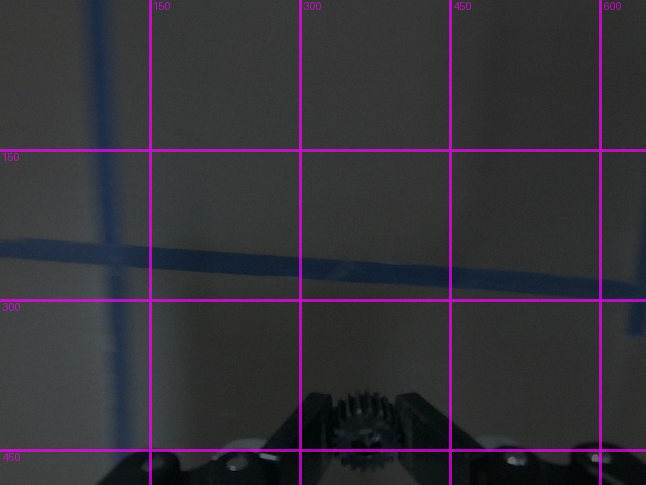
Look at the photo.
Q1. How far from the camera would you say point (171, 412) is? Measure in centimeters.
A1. 23.9 cm

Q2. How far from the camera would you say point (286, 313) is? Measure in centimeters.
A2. 22.8 cm

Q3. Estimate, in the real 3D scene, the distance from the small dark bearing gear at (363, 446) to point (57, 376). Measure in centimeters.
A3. 17.4 cm

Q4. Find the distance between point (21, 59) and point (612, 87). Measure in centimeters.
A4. 26.3 cm

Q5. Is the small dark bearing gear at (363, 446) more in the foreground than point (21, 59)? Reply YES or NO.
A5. YES

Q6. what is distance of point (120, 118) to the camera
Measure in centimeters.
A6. 21.2 cm

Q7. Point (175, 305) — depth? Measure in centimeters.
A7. 22.8 cm

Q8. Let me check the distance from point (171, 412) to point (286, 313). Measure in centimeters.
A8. 8.0 cm

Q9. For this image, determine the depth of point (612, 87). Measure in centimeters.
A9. 20.7 cm

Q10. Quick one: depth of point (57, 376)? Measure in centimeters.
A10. 23.5 cm

